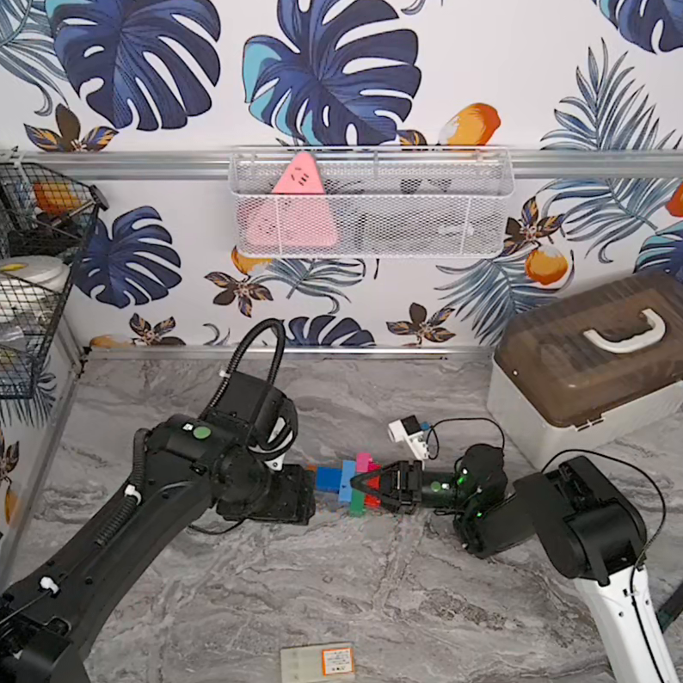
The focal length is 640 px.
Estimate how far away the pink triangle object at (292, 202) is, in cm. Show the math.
Edge pixels: (292, 155), (292, 248)
True size ≈ 12.7 cm
Apparent size = 248 - 155 = 93 px
Depth = focal length * true size / apparent size = 640 * 12.7 / 93 = 87.4 cm
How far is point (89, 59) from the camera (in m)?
0.852
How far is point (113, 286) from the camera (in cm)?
117.0
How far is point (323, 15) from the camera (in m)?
0.810
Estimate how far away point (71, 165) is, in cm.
95.1
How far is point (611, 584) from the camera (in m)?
0.672
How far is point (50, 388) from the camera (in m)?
1.192
